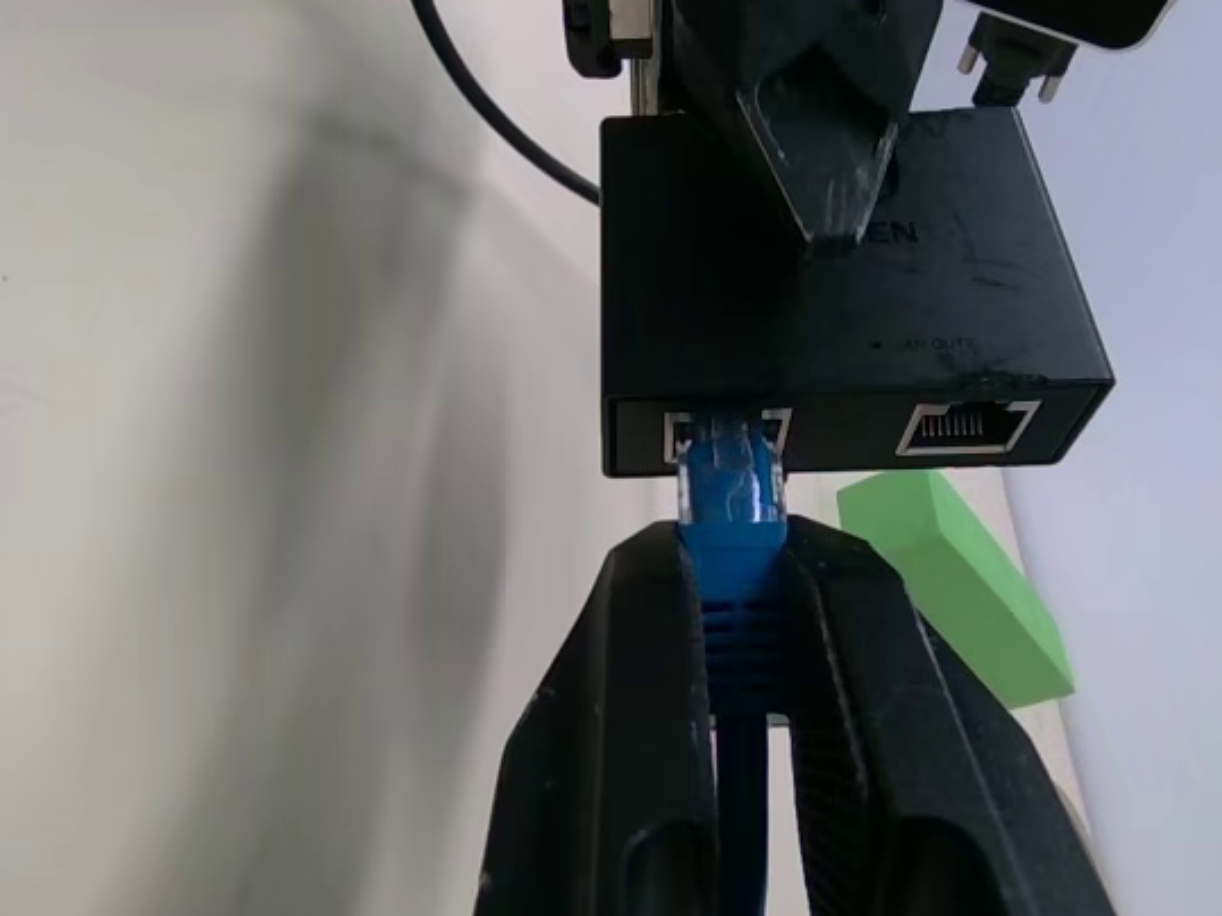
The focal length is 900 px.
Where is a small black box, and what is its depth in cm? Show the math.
Location: (939, 343)
Edges: (602, 297), (1080, 285)
Apparent size = √((1080 - 602)² + (297 - 285)²) = 478 px
True size ≈ 5.8 cm
Distance = focal length × true size / apparent size = 900 × 5.8 / 478 = 10.9 cm
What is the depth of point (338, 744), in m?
0.161
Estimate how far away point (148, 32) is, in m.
0.187
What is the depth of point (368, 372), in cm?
20.6
